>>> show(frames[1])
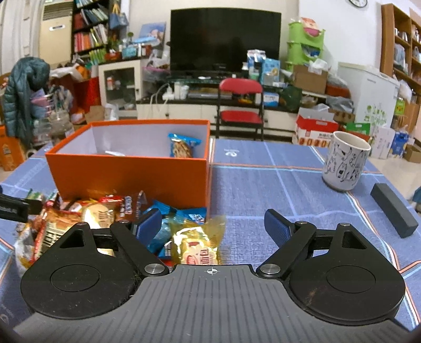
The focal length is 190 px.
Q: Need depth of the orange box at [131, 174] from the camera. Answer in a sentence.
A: The camera's distance to the orange box at [131, 174] comes out to 0.259 m.
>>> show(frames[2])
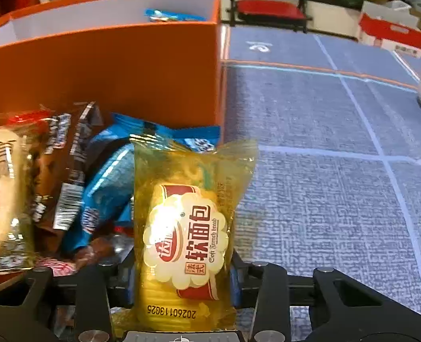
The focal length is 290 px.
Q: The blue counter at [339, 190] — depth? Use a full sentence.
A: The blue counter at [339, 190] has a depth from the camera of 0.213 m.
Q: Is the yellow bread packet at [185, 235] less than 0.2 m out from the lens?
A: Yep.
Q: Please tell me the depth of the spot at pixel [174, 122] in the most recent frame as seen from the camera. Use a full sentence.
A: The distance from the camera to the spot at pixel [174, 122] in the most recent frame is 0.225 m.
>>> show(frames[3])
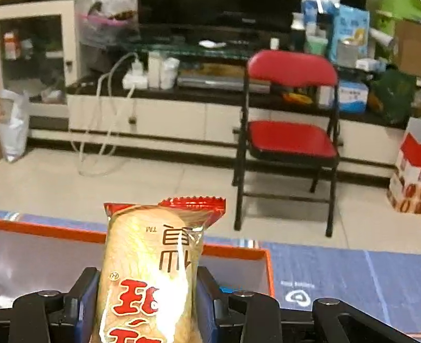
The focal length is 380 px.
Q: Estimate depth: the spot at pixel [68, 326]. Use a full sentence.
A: The z-distance from the camera to the spot at pixel [68, 326] is 0.088 m.
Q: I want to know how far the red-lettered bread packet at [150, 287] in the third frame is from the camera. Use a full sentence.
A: The red-lettered bread packet at [150, 287] in the third frame has a depth from the camera of 0.124 m.
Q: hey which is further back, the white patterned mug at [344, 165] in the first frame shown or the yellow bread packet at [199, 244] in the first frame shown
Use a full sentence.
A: Between the white patterned mug at [344, 165] in the first frame shown and the yellow bread packet at [199, 244] in the first frame shown, the one lying at greater depth is the white patterned mug.
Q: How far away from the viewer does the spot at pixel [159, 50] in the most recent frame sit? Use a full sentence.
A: The camera is separated from the spot at pixel [159, 50] in the most recent frame by 1.507 m.
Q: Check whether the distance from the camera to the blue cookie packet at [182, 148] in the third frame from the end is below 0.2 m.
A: Nope.
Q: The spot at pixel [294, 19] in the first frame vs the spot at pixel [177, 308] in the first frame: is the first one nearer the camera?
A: Nope.
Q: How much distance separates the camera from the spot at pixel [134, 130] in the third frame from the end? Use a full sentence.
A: The distance from the camera to the spot at pixel [134, 130] in the third frame from the end is 0.405 m.
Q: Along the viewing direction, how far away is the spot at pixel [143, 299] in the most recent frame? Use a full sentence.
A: The estimated depth of the spot at pixel [143, 299] in the most recent frame from the camera is 0.120 m.
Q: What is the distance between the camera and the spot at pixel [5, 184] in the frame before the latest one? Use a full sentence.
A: The camera is separated from the spot at pixel [5, 184] in the frame before the latest one by 0.127 m.
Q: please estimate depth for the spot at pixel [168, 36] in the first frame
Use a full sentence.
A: In camera coordinates, the spot at pixel [168, 36] in the first frame has a depth of 1.800 m.
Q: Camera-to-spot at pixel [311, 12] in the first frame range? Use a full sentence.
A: Relative to the camera, the spot at pixel [311, 12] in the first frame sits at a depth of 1.458 m.
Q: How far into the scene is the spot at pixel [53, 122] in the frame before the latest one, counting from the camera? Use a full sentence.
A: The camera sees the spot at pixel [53, 122] in the frame before the latest one at a depth of 0.158 m.
